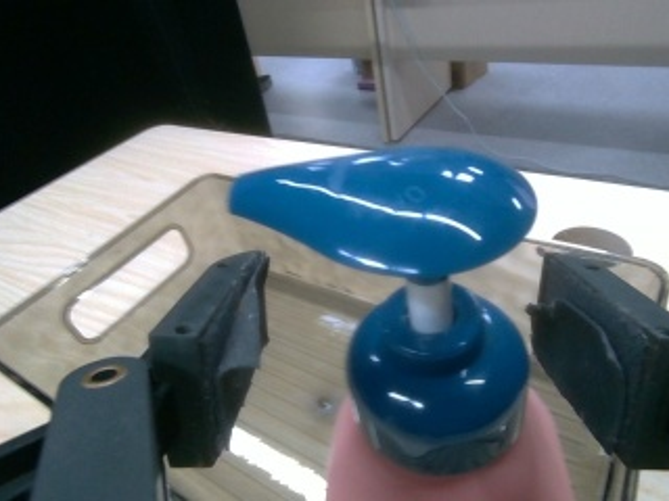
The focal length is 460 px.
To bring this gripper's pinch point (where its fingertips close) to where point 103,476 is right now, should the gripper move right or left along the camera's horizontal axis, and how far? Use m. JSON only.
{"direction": "left", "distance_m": 0.039}

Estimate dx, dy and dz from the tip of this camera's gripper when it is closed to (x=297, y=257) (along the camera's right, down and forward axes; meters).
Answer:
(-0.039, -0.004, 0.196)

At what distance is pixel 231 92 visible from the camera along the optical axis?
134.4 centimetres

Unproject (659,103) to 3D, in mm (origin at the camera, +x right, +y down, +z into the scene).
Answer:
(1355, -615, 1809)

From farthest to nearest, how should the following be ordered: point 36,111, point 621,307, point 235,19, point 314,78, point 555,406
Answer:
point 314,78 > point 235,19 > point 36,111 > point 555,406 > point 621,307

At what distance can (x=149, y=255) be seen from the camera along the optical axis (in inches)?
14.69

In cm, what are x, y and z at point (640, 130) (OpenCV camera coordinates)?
(118.0, -46.4, 167.7)

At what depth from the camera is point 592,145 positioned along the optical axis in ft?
5.453

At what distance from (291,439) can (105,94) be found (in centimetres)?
112.7

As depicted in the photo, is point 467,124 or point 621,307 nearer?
point 621,307

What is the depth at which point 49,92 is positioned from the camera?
0.991 metres

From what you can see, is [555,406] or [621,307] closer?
[621,307]

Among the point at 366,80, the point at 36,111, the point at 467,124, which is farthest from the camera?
the point at 366,80

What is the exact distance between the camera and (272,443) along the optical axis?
230 millimetres

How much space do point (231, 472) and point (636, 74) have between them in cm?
250.8

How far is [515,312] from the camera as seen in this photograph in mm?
229

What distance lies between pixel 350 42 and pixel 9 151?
1.217 metres

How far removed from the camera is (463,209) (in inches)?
2.56

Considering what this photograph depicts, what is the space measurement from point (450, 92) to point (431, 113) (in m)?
0.258

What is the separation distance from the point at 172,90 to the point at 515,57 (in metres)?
1.084

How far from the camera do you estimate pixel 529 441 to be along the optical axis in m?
0.098

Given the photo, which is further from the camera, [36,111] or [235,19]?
[235,19]

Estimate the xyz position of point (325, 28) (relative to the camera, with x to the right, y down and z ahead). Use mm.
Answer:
(-34, -855, 1741)

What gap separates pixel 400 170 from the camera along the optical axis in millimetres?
69

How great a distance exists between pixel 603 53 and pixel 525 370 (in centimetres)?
159.0

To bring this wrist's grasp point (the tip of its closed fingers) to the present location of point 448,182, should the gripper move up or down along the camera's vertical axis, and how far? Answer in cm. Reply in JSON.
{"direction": "up", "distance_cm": 1.9}

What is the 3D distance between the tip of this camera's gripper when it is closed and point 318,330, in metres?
0.176
